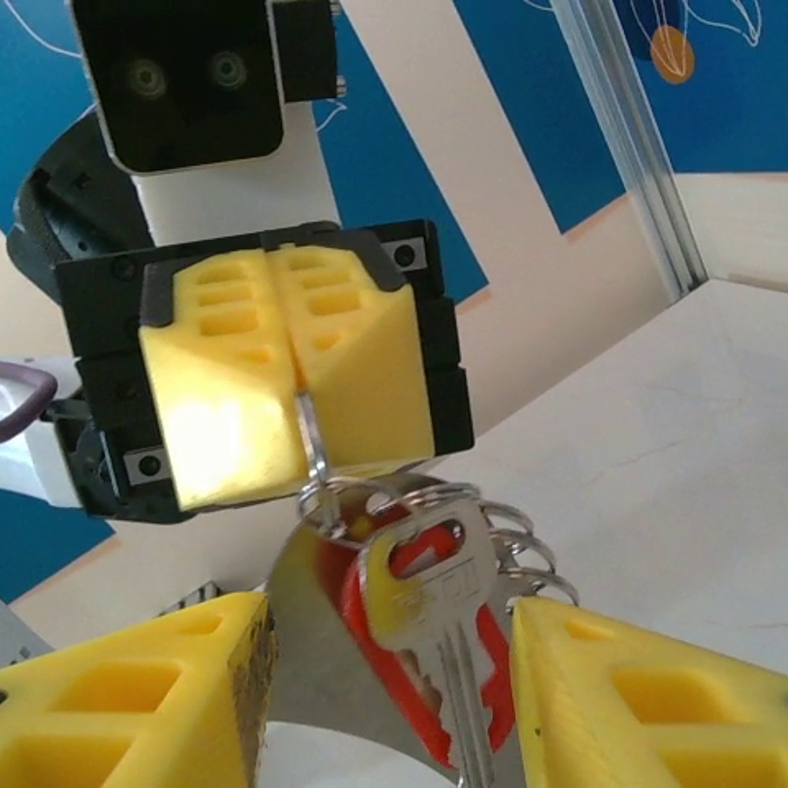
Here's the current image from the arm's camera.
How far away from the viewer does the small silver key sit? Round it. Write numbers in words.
eleven centimetres

